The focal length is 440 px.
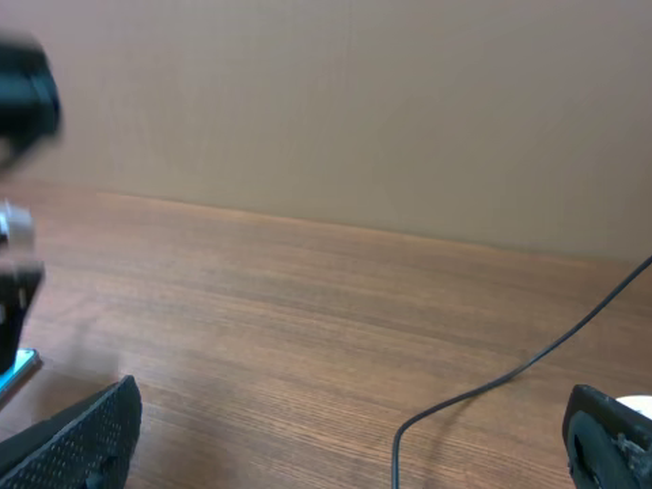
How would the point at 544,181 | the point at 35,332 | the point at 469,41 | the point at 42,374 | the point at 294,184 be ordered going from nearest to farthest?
the point at 42,374, the point at 35,332, the point at 469,41, the point at 544,181, the point at 294,184

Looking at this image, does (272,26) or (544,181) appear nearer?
(544,181)

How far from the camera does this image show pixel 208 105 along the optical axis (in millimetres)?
661

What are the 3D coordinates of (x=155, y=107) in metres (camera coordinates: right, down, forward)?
(-0.262, -0.211, 0.694)

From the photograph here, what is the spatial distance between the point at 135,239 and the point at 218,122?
0.208 metres

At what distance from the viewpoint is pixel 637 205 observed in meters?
0.516

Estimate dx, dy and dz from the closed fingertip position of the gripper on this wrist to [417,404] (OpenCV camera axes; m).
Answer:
(0.066, 0.089, 0.243)

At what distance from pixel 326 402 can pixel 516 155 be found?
0.391 meters

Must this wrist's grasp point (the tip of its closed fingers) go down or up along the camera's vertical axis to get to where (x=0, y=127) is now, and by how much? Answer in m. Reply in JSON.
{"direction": "up", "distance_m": 0.107}

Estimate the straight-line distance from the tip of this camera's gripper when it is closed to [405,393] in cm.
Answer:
27.3

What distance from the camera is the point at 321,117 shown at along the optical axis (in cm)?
60.9

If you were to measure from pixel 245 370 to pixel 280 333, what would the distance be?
5.5 cm

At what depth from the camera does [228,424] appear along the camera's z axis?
32.4cm

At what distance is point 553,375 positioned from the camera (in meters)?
0.362

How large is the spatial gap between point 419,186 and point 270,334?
306 millimetres

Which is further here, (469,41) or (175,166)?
(175,166)

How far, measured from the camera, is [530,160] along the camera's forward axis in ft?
1.765

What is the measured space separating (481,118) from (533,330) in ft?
0.883

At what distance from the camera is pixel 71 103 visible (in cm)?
74.6

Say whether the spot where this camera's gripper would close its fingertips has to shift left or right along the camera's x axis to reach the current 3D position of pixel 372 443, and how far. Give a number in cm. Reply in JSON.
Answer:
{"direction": "right", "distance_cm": 2.7}

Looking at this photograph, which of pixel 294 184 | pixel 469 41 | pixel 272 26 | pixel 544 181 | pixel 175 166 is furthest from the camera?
pixel 175 166

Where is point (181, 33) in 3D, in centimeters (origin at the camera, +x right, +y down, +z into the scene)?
(-20.1, -29.6, 62.5)

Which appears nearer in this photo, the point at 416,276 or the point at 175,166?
the point at 416,276

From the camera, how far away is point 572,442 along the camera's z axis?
3.49 inches

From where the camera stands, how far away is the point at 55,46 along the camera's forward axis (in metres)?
0.710

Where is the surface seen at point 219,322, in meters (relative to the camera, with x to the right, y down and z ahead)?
(-0.103, 0.076, 0.438)

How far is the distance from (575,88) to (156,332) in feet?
1.713
